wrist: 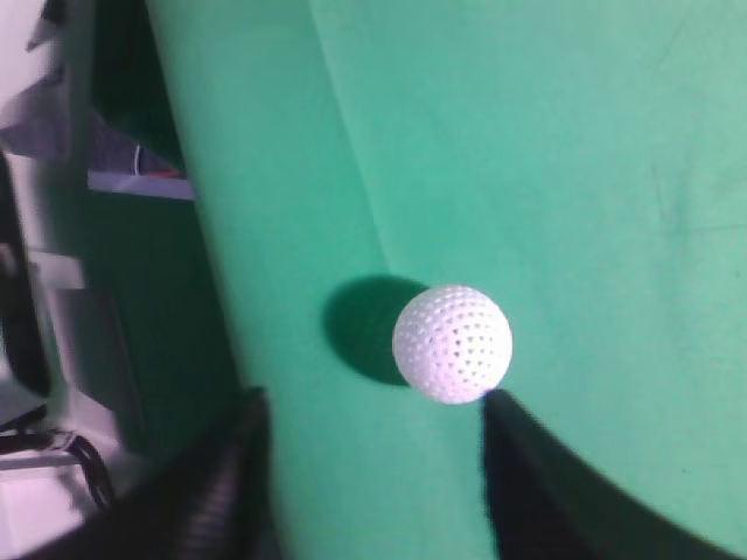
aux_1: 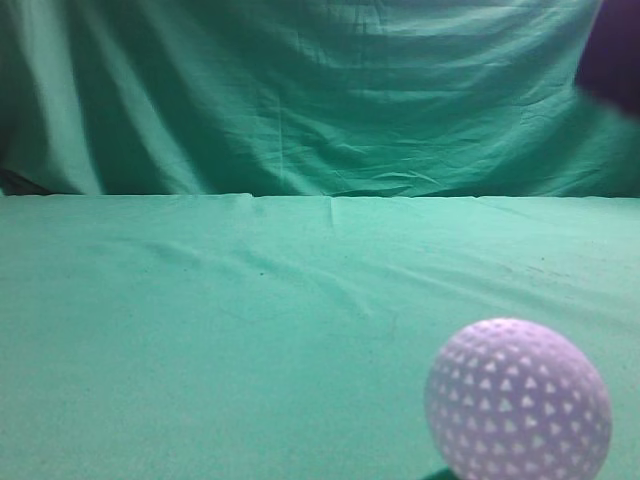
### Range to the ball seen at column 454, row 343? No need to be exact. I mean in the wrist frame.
About 18 centimetres from the camera.

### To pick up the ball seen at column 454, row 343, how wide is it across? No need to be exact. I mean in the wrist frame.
Probably around 4 centimetres.

